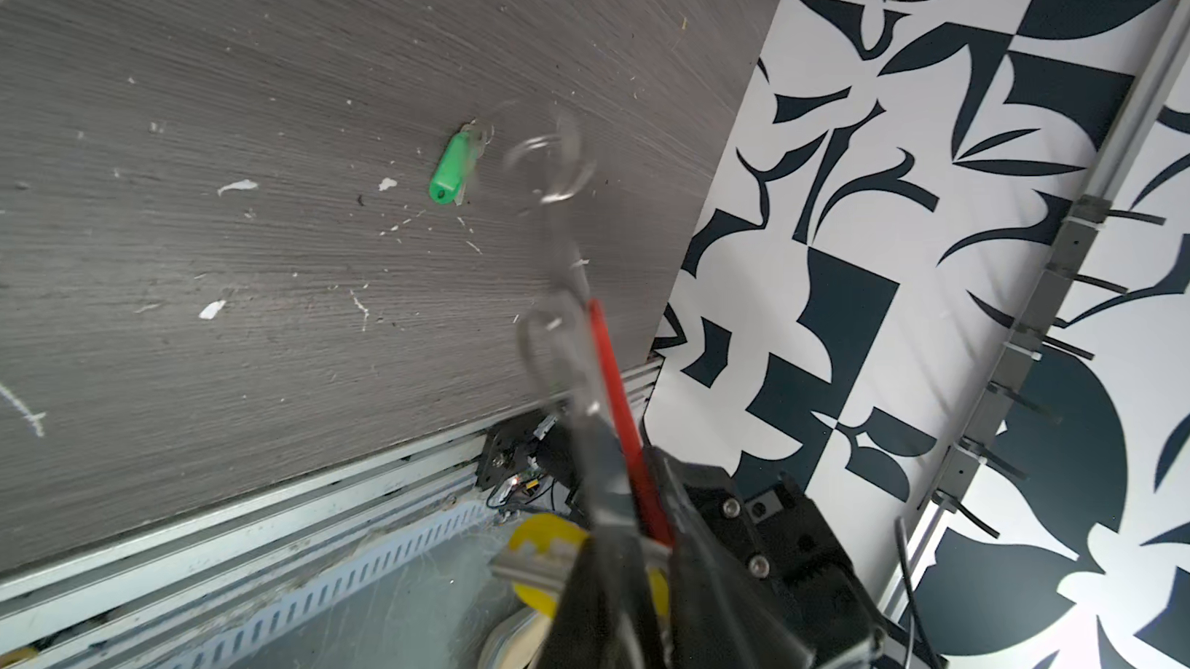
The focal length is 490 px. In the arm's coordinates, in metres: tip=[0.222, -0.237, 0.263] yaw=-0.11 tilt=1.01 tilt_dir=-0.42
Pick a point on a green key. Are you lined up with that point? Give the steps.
Green key: at (450, 167)
Spot straight below the gripper: (109, 180)
Gap right in the picture ≈ 0.148 m
Gap up in the picture ≈ -0.060 m (measured in the arm's xy plane; from this camera angle, the point appears above the landing spot)
Picture right, in the arm's axes = (cos(yaw), sin(yaw)) = (cos(-0.11), sin(-0.11)) = (0.994, -0.110)
Picture up, in the arm's axes = (-sin(yaw), cos(yaw)) = (0.110, 0.994)
Move = gap right × picture right + gap up × picture up = 0.148 × (0.994, -0.110) + (-0.060) × (0.110, 0.994) = (0.141, -0.076) m
Goal = tip + move = (0.222, -0.237) + (0.141, -0.076) = (0.363, -0.313) m
Distance to move = √(0.141² + (-0.076)²) = 0.160 m
Lined up (within 0.02 m)? 0.160 ≥ 0.02, so no
